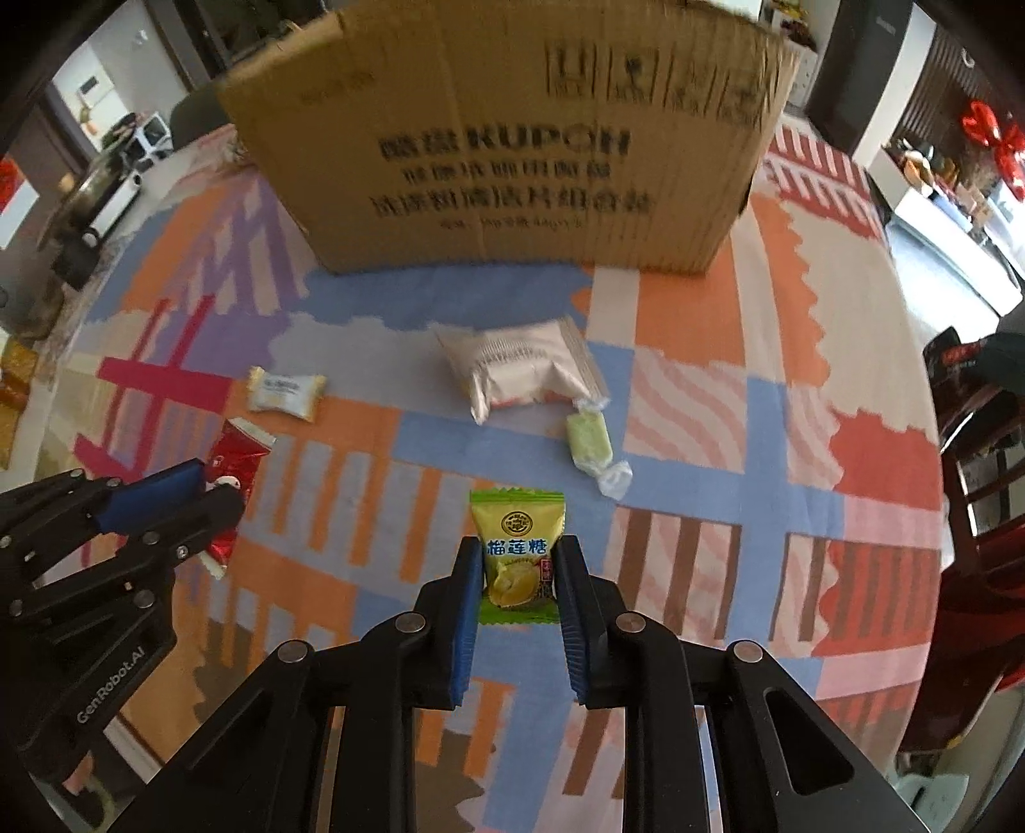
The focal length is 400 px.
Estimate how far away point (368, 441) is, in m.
0.181
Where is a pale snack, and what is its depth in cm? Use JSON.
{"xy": [535, 362], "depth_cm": 16.0}
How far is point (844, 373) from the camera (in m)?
0.176
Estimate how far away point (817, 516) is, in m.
0.154
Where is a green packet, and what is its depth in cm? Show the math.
Position in the image: (521, 525)
Endpoints: (517, 488), (519, 623)
Apparent size = √((519 − 517)² + (623 − 488)²) = 135 px
Actual size ≈ 4.2 cm
Distance from the camera = focal length × actual size ÷ apparent size = 400 × 4.2 ÷ 135 = 12.4 cm
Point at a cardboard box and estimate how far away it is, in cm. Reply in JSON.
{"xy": [414, 131], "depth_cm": 11.8}
